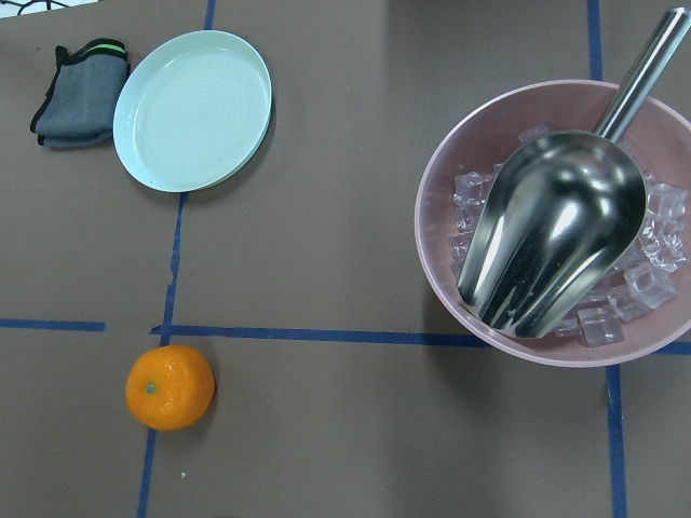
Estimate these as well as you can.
Depth reading at pixel [605, 203]? [cm]
33.2

Pixel [482, 385] further away than pixel [520, 331]?
Yes

Guess how far pixel [62, 489] is from the lens. [cm]
48.8

Can you tell how far pixel [635, 283] is from the camera? [cm]
35.7

distance from pixel [482, 385] to pixel [62, 489]? [cm]
41.7

Along the viewing direction, how far away is pixel [269, 23]? [cm]
55.0

